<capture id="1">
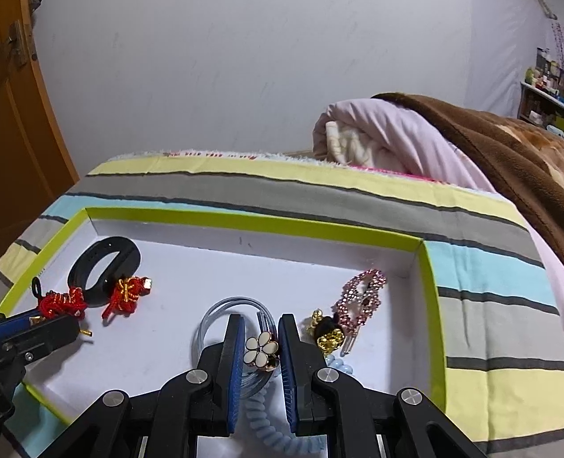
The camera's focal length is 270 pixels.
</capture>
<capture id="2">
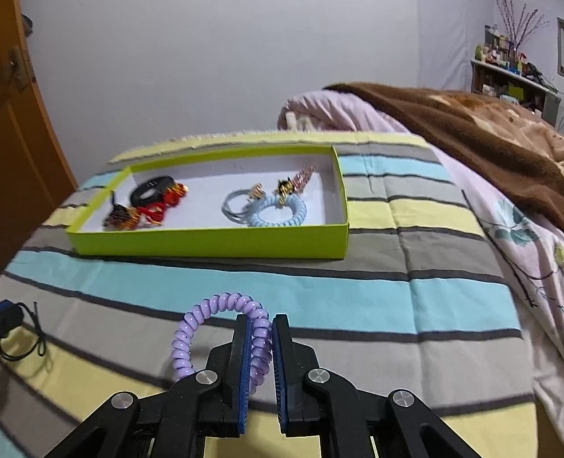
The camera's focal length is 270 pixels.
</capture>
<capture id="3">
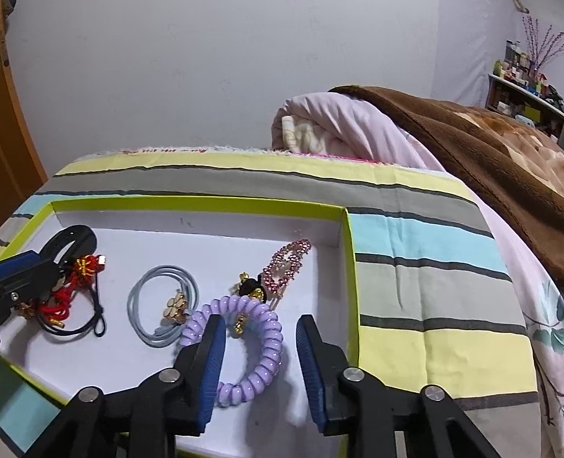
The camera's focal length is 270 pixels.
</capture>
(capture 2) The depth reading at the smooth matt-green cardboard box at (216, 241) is 20.6 cm.
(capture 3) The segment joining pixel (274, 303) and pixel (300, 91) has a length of 121.7 cm.
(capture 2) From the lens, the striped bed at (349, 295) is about 18.2 cm away.
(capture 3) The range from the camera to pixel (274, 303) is 15.4 cm.
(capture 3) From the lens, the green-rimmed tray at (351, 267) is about 13.9 cm away.
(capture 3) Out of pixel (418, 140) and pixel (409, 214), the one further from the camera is pixel (418, 140).
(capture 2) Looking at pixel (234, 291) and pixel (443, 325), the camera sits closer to pixel (443, 325).
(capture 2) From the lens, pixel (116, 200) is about 30.9 cm away.
